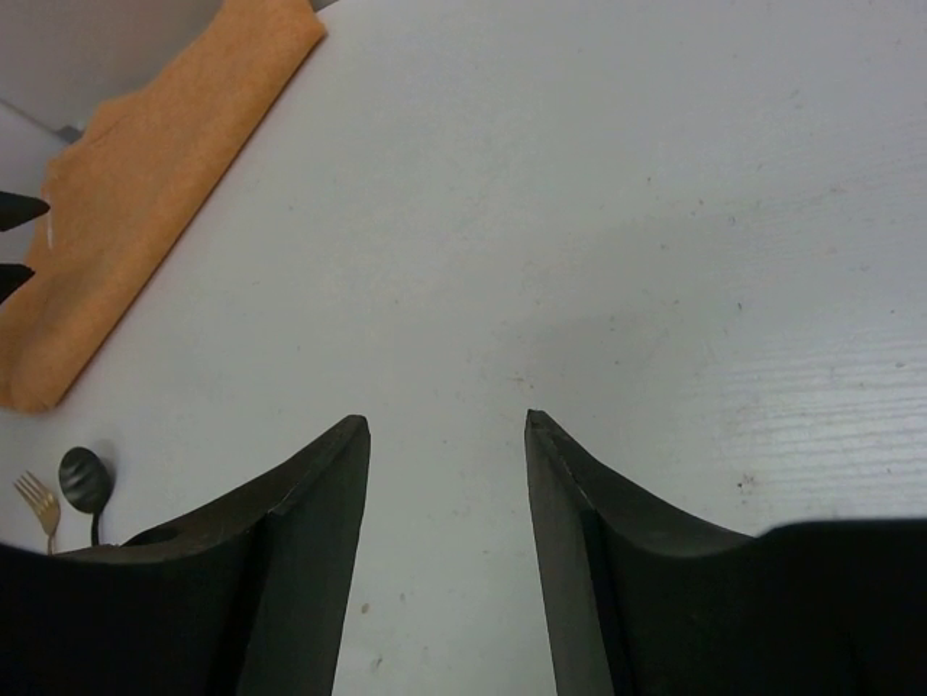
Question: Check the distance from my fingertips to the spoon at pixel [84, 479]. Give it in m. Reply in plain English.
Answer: About 0.410m.

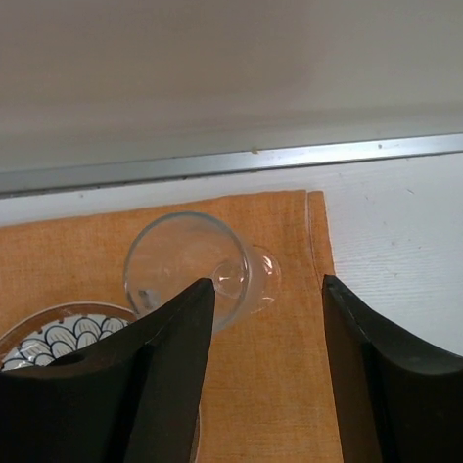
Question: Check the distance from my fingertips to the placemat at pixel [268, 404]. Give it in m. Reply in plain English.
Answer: About 0.241m.

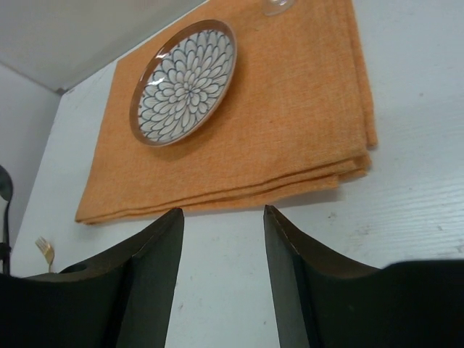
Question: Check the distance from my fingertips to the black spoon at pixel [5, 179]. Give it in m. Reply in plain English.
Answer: About 0.336m.

